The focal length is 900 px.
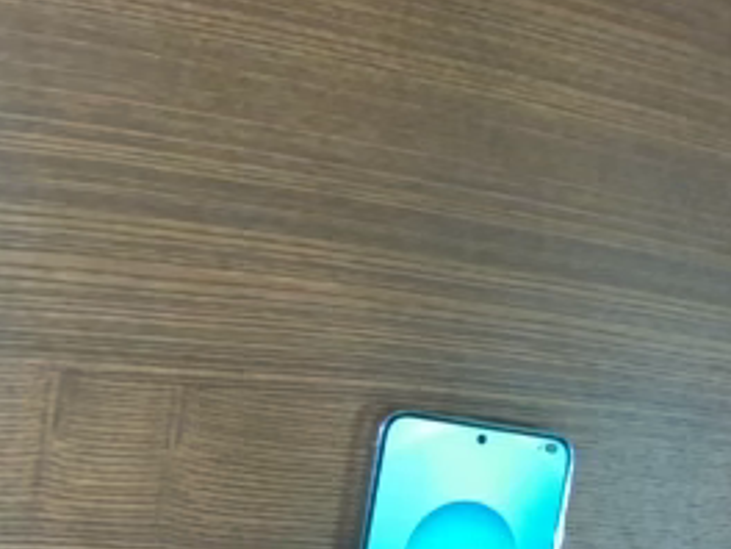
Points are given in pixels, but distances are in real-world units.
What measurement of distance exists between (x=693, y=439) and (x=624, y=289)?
0.207ft

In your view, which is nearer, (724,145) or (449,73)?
(449,73)

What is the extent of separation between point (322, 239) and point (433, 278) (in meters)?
0.040

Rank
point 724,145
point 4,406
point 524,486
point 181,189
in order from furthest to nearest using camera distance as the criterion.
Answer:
point 724,145 → point 524,486 → point 181,189 → point 4,406

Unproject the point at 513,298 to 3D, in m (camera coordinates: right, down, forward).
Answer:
(0.051, 0.008, 0.311)

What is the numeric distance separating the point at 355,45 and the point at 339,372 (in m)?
0.106

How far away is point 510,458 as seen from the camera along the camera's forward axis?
29.8cm

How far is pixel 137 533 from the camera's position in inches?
10.45

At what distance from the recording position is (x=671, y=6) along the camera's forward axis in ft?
1.107

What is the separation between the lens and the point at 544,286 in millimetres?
316

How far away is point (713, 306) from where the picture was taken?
339 mm

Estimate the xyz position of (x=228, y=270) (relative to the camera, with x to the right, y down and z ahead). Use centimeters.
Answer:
(-4.3, -0.1, 27.9)

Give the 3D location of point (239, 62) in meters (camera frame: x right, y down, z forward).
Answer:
(-0.040, -0.066, 0.283)

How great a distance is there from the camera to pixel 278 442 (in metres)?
0.281

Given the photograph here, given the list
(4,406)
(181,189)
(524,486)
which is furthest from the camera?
(524,486)

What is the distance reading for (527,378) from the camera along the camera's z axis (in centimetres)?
31.2

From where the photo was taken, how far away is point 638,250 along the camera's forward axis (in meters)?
0.329

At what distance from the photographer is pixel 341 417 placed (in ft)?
0.948

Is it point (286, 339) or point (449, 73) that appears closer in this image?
point (286, 339)

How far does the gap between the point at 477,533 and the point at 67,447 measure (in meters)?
0.134

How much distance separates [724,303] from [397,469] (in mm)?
145

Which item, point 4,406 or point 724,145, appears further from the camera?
point 724,145

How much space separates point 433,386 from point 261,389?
0.059 metres
